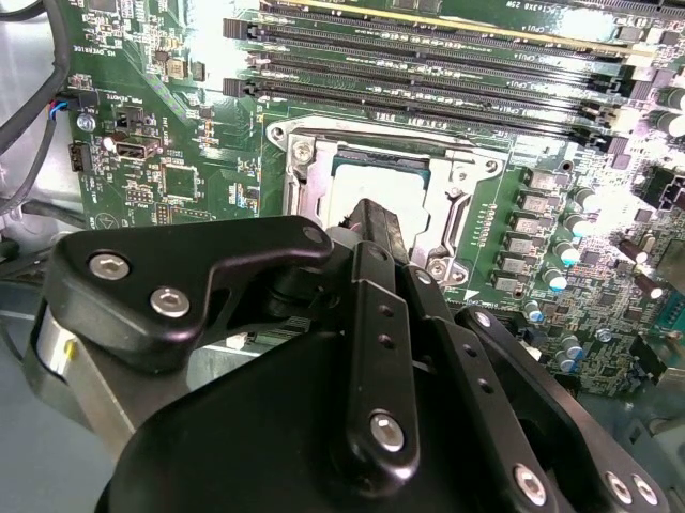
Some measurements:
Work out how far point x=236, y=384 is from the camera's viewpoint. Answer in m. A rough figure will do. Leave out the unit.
0.07
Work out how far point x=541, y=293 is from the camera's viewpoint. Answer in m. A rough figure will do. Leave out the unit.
0.21
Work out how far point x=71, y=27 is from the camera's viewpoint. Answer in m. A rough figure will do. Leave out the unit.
0.17
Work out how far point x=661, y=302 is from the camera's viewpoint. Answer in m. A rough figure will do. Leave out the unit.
0.21
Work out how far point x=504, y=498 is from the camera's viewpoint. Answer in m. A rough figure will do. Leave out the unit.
0.06
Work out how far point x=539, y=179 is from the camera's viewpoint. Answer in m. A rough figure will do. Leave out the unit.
0.18
